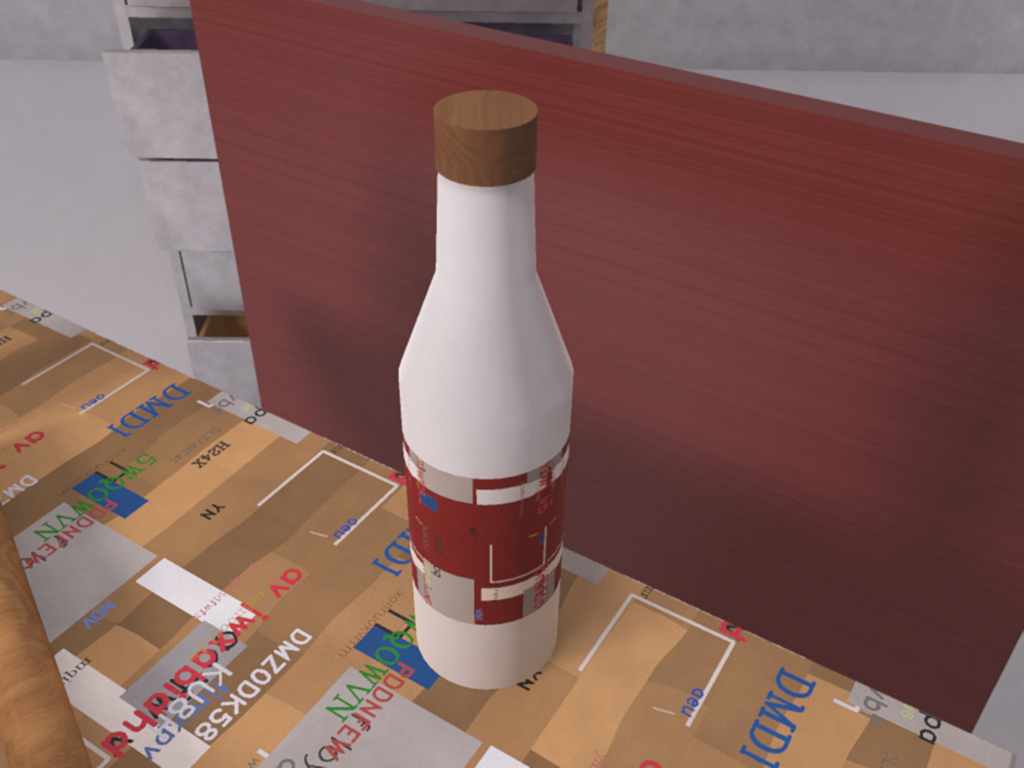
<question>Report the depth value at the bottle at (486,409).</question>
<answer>Somewhere near 315 mm.</answer>
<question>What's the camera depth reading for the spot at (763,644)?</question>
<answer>Looks like 419 mm.</answer>
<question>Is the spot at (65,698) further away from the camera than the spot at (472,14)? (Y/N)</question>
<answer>N</answer>
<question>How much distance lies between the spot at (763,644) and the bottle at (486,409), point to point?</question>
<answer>approx 186 mm</answer>
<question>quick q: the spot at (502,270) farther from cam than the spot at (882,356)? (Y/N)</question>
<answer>N</answer>
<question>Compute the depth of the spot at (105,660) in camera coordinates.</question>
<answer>I'd say 408 mm.</answer>
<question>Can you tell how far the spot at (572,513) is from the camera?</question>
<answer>Somewhere near 777 mm.</answer>
